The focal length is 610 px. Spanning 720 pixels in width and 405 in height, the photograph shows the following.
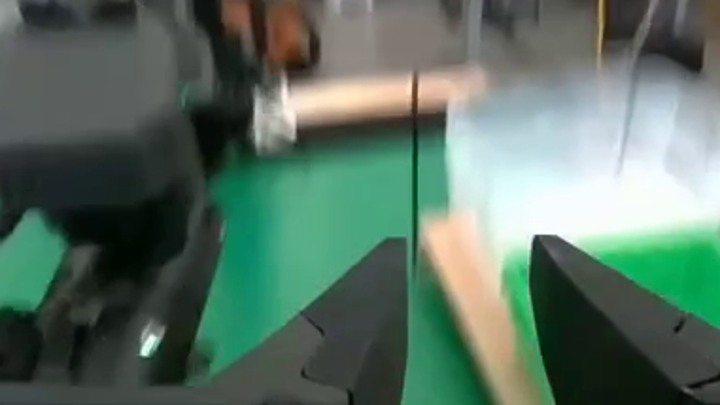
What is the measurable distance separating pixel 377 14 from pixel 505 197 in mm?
3614

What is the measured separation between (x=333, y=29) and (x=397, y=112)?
299.2cm

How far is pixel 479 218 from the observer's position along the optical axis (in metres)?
0.44

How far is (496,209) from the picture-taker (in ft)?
1.39

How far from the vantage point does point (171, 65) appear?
19.1cm

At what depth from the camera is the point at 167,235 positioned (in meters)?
0.23

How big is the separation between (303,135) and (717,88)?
2.74 metres

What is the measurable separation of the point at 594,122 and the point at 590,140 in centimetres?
1.7

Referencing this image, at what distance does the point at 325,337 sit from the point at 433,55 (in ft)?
10.65

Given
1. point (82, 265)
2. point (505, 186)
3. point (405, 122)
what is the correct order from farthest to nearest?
point (405, 122) > point (505, 186) > point (82, 265)

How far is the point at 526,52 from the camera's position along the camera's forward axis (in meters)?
3.13

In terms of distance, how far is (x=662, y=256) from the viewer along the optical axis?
0.39 metres

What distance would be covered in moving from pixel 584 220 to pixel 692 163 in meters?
0.11

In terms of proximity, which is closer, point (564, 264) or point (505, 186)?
point (564, 264)

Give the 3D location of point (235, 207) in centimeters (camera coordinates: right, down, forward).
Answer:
(-12.8, 0.4, 64.9)

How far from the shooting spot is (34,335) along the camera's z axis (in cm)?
21.2

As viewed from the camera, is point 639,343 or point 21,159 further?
point 21,159

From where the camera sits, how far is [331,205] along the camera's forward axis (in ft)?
2.11

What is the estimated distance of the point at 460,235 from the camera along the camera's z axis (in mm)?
509

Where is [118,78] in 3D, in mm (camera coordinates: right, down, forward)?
(-71, -37, 182)

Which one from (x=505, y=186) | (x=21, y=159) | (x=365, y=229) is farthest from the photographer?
(x=365, y=229)

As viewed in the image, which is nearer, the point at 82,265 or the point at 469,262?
the point at 82,265

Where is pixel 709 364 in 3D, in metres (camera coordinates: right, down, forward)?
(0.035, 0.016, 0.060)
